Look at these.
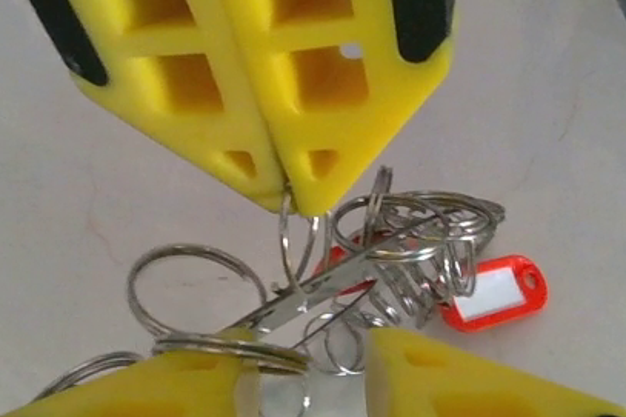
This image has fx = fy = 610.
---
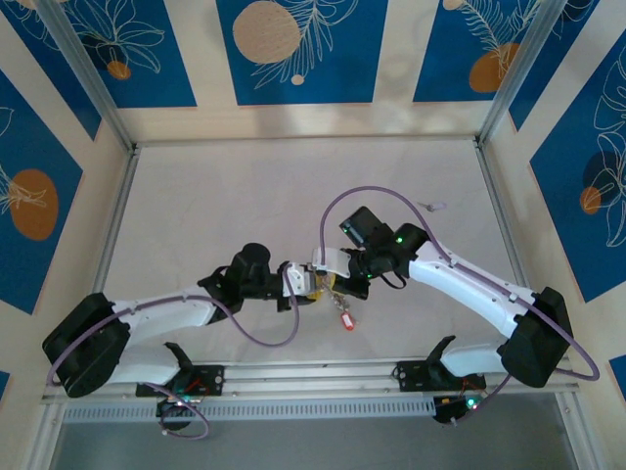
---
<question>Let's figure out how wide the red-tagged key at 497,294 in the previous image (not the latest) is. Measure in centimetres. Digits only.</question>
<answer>2.2</answer>
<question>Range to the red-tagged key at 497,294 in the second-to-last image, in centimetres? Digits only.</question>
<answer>21.5</answer>
